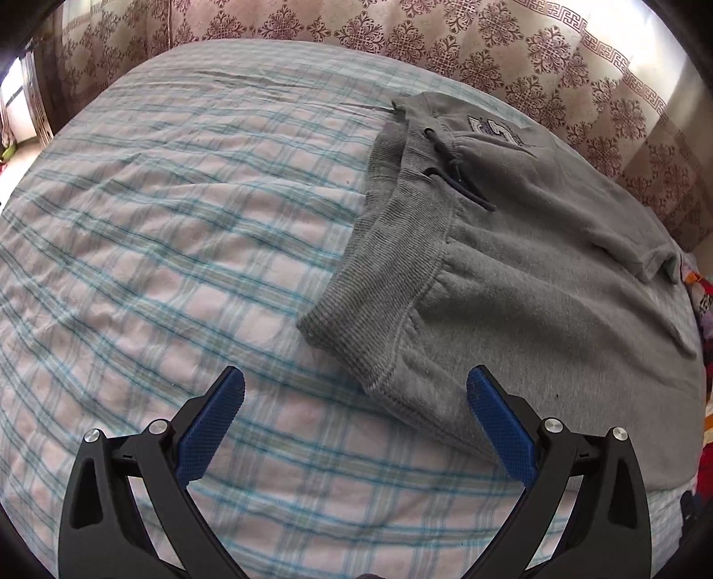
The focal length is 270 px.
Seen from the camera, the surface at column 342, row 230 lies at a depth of 0.166 m.
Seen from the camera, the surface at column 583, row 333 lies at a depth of 0.142 m.
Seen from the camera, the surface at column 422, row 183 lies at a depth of 0.170 m.
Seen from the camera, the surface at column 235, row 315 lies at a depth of 0.130 m.
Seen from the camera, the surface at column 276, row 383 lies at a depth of 0.121 m.
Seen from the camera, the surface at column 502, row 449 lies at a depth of 0.071 m.
